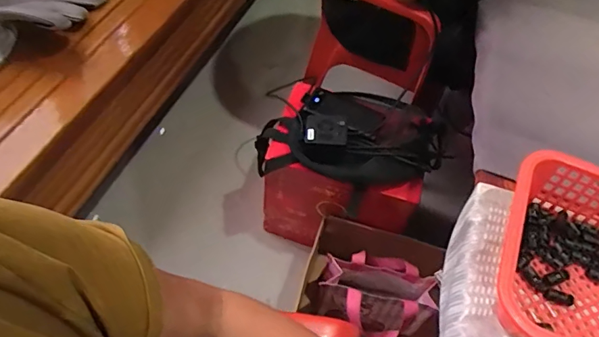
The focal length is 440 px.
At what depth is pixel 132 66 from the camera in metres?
0.831

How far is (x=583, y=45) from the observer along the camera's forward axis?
0.687 metres

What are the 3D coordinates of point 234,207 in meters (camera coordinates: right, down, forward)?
(-0.159, 0.095, 1.080)

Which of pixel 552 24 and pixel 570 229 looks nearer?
pixel 570 229

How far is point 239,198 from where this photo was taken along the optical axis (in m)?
1.086

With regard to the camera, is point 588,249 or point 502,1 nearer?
point 588,249

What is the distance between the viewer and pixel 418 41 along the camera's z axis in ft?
2.743

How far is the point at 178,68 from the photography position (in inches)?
40.09

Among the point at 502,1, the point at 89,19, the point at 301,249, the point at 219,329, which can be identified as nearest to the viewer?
the point at 219,329

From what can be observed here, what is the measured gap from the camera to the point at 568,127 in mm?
629

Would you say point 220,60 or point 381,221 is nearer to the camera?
point 381,221

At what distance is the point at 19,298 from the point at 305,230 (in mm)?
777

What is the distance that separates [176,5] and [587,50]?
31.42 inches

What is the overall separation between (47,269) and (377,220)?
691 millimetres

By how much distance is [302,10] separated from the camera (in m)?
1.605

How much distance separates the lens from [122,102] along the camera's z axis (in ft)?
2.825

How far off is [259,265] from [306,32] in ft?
2.260

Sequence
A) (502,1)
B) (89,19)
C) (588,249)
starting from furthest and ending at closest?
(89,19) → (502,1) → (588,249)

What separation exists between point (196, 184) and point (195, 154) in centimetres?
8.3

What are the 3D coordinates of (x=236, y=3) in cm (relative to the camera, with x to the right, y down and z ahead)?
(-17.1, -44.6, 119.8)

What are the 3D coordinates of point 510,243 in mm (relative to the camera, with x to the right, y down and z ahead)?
(205, 73, 432)

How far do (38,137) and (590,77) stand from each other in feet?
3.149

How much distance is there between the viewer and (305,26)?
4.290 feet
